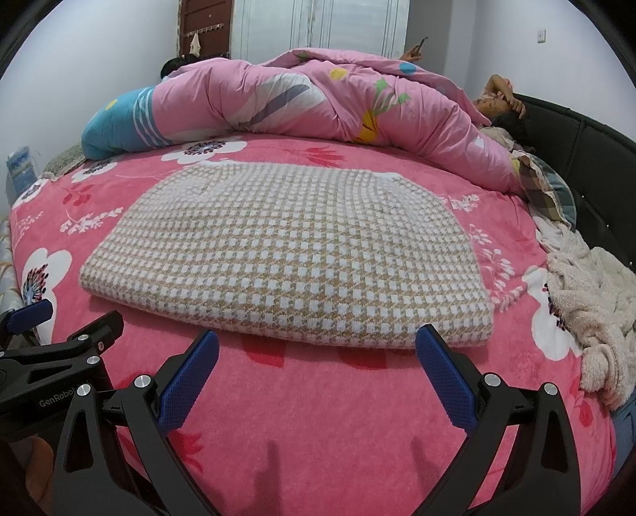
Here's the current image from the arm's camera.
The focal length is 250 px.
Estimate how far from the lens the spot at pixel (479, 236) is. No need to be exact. The camera is 348 millimetres from the spot at pixel (479, 236).
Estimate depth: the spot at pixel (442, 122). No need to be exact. It's 514 millimetres away.
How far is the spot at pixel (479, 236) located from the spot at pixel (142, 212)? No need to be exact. It's about 520 millimetres.
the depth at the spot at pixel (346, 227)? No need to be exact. About 237 millimetres from the camera.
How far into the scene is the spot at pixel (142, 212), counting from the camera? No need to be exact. Approximately 263 millimetres.
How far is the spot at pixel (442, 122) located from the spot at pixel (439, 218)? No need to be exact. Roughly 433 millimetres in a straight line.
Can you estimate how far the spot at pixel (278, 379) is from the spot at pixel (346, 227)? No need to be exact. I'd say 154 millimetres.
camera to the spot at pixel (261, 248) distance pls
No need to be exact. About 215 millimetres.
